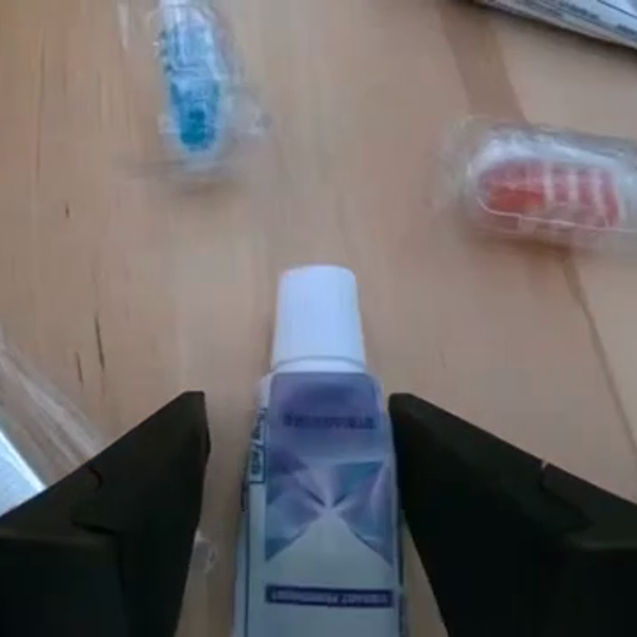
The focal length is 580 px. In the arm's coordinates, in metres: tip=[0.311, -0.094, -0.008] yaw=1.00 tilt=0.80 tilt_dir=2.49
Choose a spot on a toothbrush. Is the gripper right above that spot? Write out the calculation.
Toothbrush: at (193, 52)
Going straight down, the gripper lands at: (300, 424)
Offset right in the image: about -0.024 m
Offset up in the image: about 0.087 m
Image right, in the arm's axes = (cos(yaw), sin(yaw)) = (cos(1.00), sin(1.00)) = (0.540, 0.841)
Image up, in the arm's axes = (-sin(yaw), cos(yaw)) = (-0.841, 0.540)
Move = offset right * image right + offset up * image up = -0.024 * (0.540, 0.841) + 0.087 * (-0.841, 0.540) = (-0.086, 0.027) m
Target = tip + move = (0.311, -0.094) + (-0.086, 0.027) = (0.225, -0.067) m
Length of the move = sqrt((-0.086)^2 + 0.027^2) = 0.090 m
Lined up (within 0.02 m)? 0.090 >= 0.02, so no
